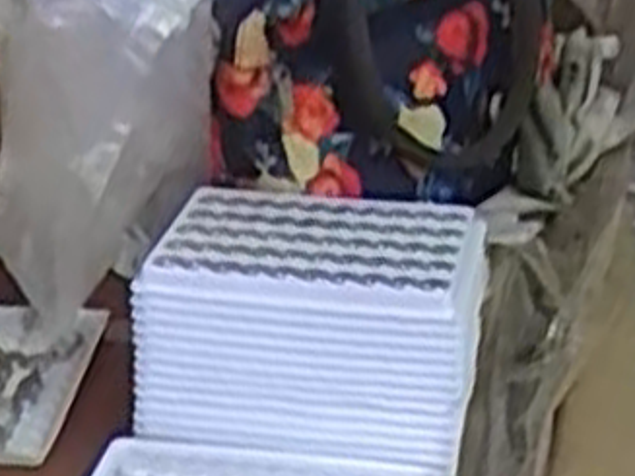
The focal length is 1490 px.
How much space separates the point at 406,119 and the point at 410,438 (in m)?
0.202

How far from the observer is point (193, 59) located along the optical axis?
679mm

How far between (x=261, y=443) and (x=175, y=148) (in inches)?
7.80

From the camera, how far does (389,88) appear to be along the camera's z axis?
2.377 ft

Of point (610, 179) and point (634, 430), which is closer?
point (634, 430)

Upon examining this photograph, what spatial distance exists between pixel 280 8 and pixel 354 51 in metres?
0.056

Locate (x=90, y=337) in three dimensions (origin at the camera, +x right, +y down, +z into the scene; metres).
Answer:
(-0.103, 0.045, 0.680)

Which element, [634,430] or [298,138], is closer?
[634,430]

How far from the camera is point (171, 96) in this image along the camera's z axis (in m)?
0.689

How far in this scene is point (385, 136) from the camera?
70.5cm

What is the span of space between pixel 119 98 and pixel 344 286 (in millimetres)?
167

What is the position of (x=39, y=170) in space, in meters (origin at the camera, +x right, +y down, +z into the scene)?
(-0.126, -0.031, 0.682)

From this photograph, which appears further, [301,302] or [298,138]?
[298,138]

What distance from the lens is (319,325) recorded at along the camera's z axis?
56.8 cm

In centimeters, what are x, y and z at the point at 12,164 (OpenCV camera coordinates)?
(-14.1, -3.4, 69.9)

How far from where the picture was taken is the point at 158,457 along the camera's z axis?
56.9 cm

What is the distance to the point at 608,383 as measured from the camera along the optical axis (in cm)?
58.1

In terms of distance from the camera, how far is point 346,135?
697mm

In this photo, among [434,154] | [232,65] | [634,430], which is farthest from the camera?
[434,154]

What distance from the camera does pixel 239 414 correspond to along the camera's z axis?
569 millimetres

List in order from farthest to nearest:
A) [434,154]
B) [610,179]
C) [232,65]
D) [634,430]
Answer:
[610,179] → [434,154] → [232,65] → [634,430]

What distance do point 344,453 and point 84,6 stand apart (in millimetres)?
244

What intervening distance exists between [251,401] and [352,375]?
4.0cm
